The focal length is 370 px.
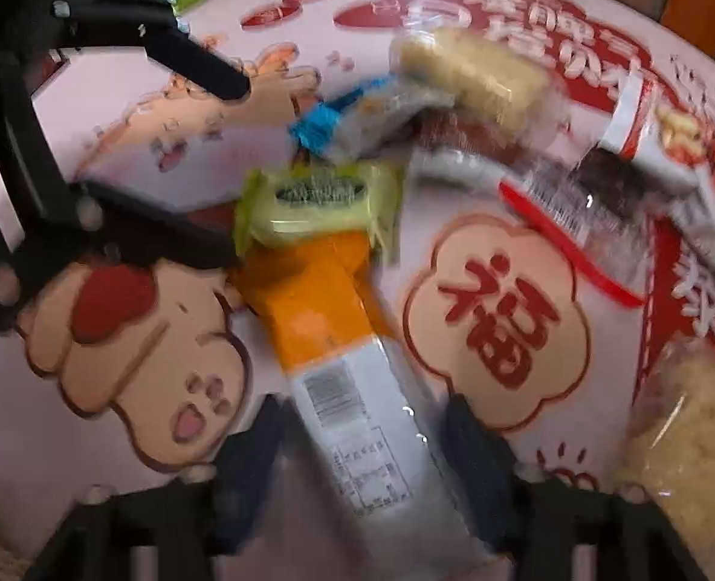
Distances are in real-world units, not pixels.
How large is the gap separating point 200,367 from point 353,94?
14.8cm

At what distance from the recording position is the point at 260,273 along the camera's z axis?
13.4 centimetres

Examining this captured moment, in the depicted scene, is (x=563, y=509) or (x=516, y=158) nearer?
(x=563, y=509)

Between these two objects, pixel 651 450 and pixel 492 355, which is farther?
pixel 492 355

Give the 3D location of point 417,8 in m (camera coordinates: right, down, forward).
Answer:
(0.053, -0.257, 0.260)

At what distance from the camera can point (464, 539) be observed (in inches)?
3.43

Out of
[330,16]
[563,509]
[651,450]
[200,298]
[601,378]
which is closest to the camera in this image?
[563,509]

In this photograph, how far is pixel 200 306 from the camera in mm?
145

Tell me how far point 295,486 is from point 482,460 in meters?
0.067

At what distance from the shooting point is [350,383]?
4.29 inches

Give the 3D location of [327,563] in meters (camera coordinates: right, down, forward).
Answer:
(-0.011, 0.093, 0.101)

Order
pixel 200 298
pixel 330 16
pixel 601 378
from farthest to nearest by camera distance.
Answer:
pixel 330 16
pixel 200 298
pixel 601 378

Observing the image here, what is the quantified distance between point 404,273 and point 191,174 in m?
0.126

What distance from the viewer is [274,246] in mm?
140

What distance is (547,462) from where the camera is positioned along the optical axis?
111 mm

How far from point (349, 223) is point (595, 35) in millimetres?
364

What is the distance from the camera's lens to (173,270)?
153 millimetres

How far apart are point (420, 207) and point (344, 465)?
11.1 cm

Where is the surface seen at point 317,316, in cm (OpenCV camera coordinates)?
(-1.3, 0.8, 12.0)

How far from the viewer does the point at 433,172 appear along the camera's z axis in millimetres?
153

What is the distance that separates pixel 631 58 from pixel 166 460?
1.557 feet

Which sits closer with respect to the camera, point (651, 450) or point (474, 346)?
point (651, 450)

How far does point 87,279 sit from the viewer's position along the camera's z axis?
15.6 centimetres
